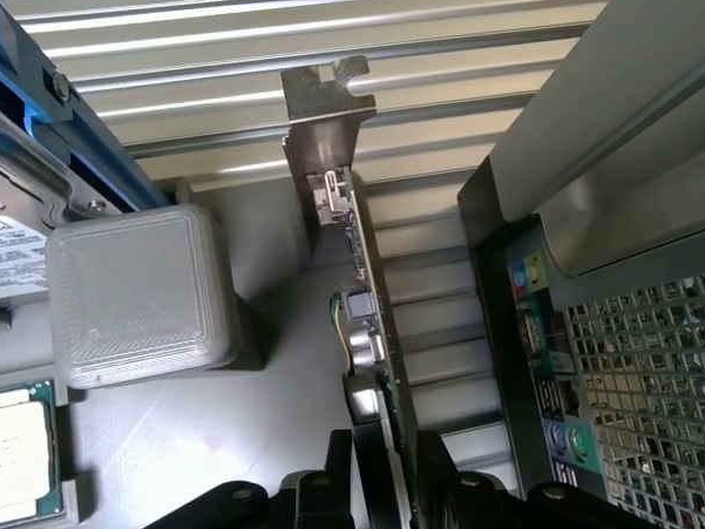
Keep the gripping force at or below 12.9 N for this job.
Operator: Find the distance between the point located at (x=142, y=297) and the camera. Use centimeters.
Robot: 7 centimeters
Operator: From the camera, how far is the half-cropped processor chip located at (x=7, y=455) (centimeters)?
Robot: 18 centimeters
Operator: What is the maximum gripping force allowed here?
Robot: 12.9 N
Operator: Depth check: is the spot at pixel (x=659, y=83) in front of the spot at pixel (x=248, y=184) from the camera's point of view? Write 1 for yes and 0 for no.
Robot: 1
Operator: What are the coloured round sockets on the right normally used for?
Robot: They are normally used to plug in devices such as a keyboard, a mouse or audio equipment.
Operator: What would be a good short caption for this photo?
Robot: Robot gripper handling a computer card
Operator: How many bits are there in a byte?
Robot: Eight
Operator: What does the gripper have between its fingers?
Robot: A computer expansion card
